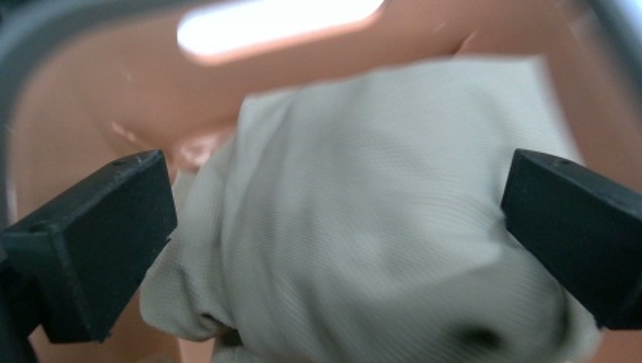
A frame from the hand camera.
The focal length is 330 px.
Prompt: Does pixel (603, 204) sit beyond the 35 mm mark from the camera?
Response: Yes

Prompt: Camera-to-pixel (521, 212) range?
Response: It's 71 mm away.

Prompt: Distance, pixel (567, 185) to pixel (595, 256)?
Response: ~13 mm

